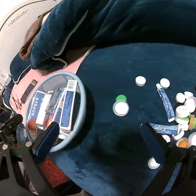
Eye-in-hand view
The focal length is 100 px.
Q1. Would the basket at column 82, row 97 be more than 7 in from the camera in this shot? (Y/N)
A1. Y

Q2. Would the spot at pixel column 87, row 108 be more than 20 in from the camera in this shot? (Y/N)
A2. N

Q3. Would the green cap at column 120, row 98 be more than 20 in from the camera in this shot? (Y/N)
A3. N

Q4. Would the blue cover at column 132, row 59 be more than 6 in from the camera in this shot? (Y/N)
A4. Y

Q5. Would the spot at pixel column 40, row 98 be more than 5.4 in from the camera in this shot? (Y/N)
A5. Y

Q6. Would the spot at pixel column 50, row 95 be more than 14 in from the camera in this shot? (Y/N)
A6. N

